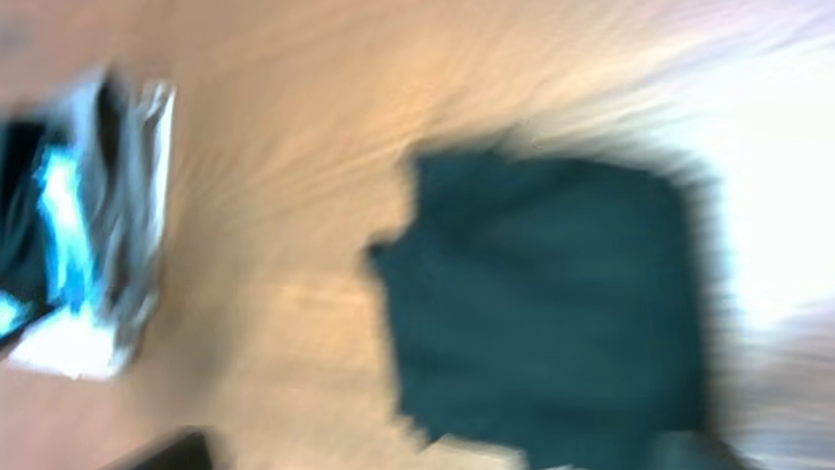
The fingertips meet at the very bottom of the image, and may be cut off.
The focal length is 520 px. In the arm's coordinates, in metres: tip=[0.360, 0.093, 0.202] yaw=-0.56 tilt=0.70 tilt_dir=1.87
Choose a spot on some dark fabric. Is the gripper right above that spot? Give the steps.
Dark fabric: at (539, 274)
Spot straight below the gripper: (644, 338)
Gap right in the image ≈ -0.055 m
Gap up in the image ≈ 0.031 m
Image right, in the arm's axes = (cos(yaw), sin(yaw)) = (cos(-0.56), sin(-0.56)) = (0.847, -0.531)
Image up, in the arm's axes = (-sin(yaw), cos(yaw)) = (0.531, 0.847)
Move = gap right · image right + gap up · image up = -0.055 · (0.847, -0.531) + 0.031 · (0.531, 0.847) = (-0.030, 0.055) m
New position = tip + move = (0.360, 0.093) + (-0.030, 0.055) = (0.330, 0.148) m
Length of the move = √((-0.030)² + 0.055²) = 0.063 m
Lined up (within 0.02 m)? 0.063 ≥ 0.02, so no
